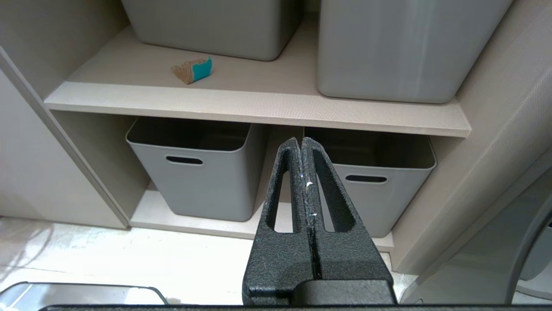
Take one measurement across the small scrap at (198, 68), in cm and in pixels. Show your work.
Actual span ≈ 7.4 cm
Edge pixels: (176, 76), (212, 64)
Span in the image = √((212 - 176)² + (76 - 64)²) = 38 px
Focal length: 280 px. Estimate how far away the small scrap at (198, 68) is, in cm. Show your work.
Distance = focal length × actual span / span in the image = 280 × 7.4 / 38 = 54.5 cm
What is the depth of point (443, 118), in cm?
44.9
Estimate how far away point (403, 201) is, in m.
0.612
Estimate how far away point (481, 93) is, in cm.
41.8
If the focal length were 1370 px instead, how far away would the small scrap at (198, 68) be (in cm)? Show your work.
Distance = focal length × actual span / span in the image = 1370 × 7.4 / 38 = 266.8 cm
